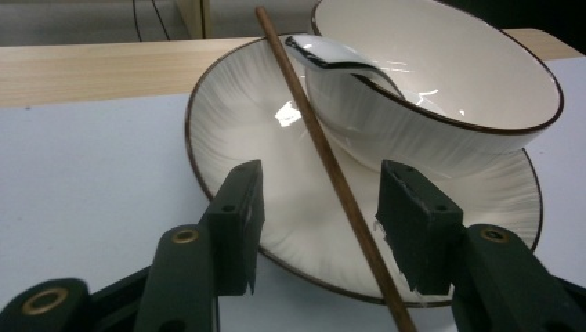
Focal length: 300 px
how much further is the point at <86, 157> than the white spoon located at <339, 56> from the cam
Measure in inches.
Roughly 2.6 in.

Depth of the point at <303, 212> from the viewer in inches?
Roughly 5.6 in.

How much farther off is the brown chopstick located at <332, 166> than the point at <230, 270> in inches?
Roughly 2.1 in.

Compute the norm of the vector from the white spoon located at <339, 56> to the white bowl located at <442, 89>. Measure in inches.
Roughly 4.5 in.

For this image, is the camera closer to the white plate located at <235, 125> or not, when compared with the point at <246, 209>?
No.

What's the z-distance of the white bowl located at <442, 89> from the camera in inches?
Roughly 6.7 in.

